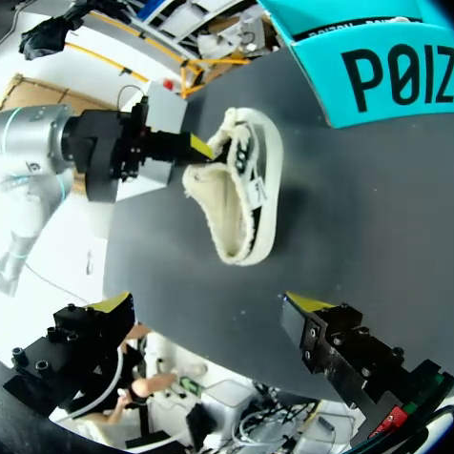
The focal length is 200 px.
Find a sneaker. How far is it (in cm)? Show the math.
Location: (224, 188)
Edges: (182, 180), (278, 190)
Apparent size = √((278 − 182)² + (190 − 180)²) = 97 px
Real size ≈ 13.5 cm
Distance from the camera = focal length × real size / apparent size = 200 × 13.5 / 97 = 27.8 cm
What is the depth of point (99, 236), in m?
1.447
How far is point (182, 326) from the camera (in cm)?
36.3
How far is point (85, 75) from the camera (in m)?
1.259
